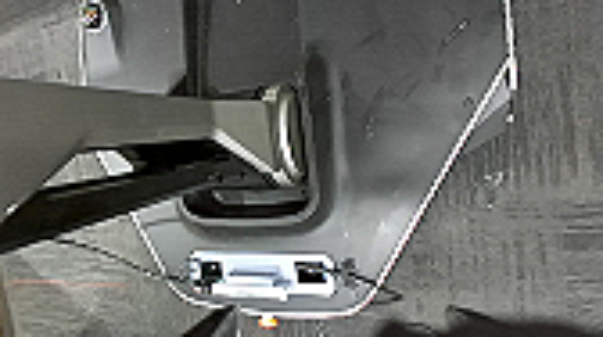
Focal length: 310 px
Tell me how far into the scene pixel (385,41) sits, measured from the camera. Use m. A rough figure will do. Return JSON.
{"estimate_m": 0.38}

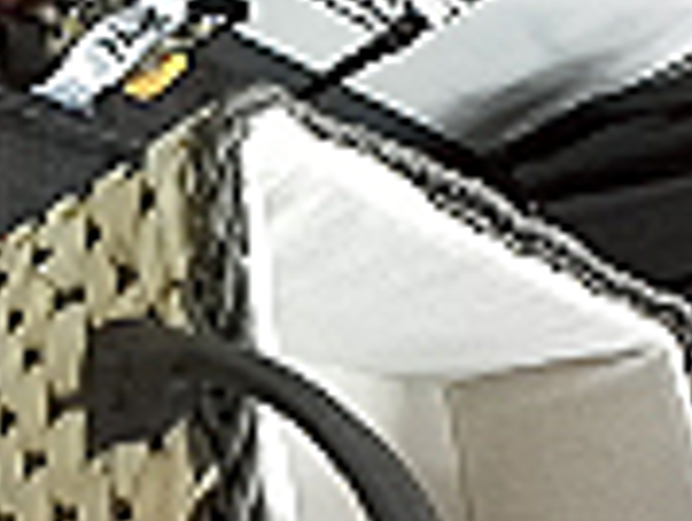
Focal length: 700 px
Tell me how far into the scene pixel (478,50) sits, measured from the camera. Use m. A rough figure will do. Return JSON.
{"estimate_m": 1.71}

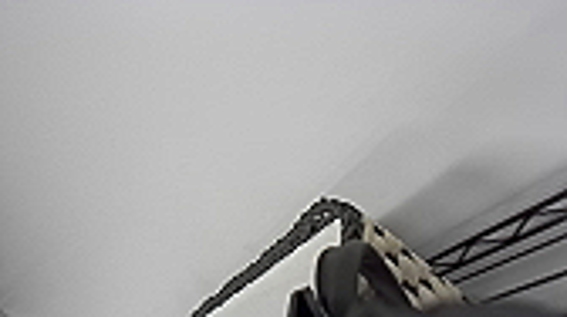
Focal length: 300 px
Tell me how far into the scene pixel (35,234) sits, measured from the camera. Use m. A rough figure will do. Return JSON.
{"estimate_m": 0.66}

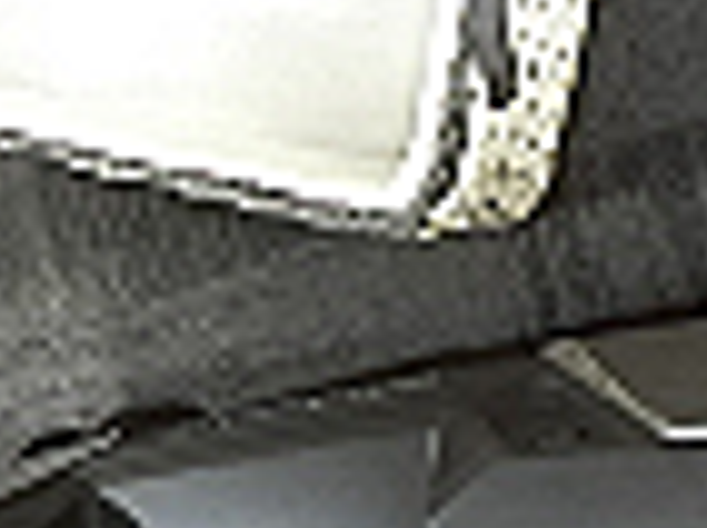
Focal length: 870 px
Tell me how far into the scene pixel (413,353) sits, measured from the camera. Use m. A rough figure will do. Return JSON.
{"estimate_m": 0.55}

